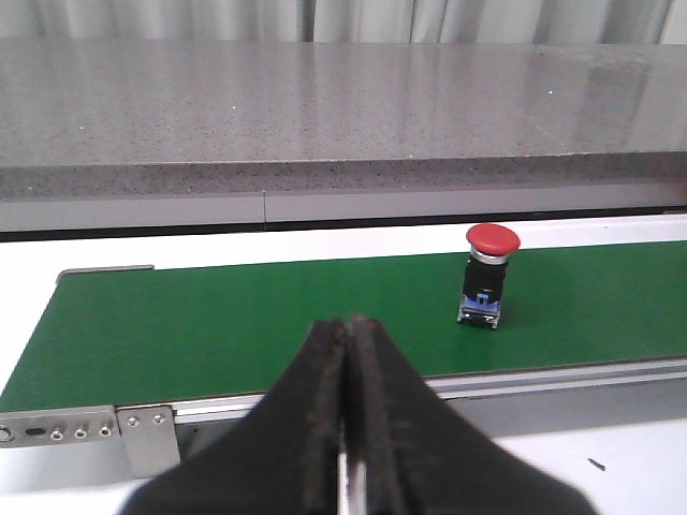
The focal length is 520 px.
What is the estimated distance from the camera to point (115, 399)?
13.30 inches

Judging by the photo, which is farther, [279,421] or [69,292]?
[69,292]

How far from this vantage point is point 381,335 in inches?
4.20

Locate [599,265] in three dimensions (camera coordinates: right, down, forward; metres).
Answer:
(0.234, 0.029, 0.487)

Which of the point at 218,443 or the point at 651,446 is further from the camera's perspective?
the point at 651,446

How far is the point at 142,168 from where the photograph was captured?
583 mm

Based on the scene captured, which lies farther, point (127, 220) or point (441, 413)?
point (127, 220)

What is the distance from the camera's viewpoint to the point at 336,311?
0.42 m

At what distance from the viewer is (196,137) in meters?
0.65

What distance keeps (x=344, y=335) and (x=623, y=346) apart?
0.36 m

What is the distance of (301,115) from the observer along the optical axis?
736mm

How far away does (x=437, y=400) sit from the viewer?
8.2 cm

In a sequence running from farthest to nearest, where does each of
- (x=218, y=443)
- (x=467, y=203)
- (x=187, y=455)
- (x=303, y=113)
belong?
(x=303, y=113), (x=467, y=203), (x=187, y=455), (x=218, y=443)

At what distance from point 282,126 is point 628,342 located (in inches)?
18.72

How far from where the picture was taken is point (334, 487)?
67mm

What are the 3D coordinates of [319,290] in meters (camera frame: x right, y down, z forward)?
(-0.021, 0.048, 0.446)

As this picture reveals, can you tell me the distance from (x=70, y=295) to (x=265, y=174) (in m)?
0.25

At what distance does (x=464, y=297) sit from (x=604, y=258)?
7.22 inches

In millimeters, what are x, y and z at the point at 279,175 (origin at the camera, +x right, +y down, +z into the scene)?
(-75, -68, 612)

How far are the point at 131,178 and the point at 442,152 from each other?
1.189 feet

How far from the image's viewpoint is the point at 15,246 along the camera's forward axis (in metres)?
0.60

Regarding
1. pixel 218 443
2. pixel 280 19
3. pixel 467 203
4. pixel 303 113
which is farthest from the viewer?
pixel 280 19

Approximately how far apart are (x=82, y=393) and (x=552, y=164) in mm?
561
